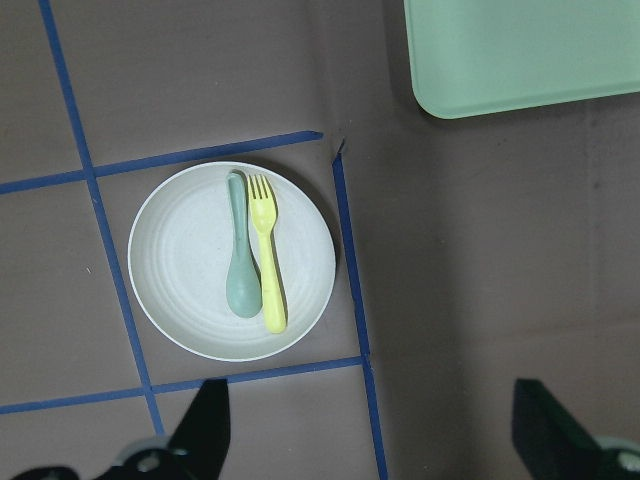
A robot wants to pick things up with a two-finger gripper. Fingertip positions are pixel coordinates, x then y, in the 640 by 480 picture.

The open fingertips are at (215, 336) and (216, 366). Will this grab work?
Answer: Yes

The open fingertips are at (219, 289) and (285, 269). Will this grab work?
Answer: Yes

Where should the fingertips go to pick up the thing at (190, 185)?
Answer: [[215, 270], [286, 232]]

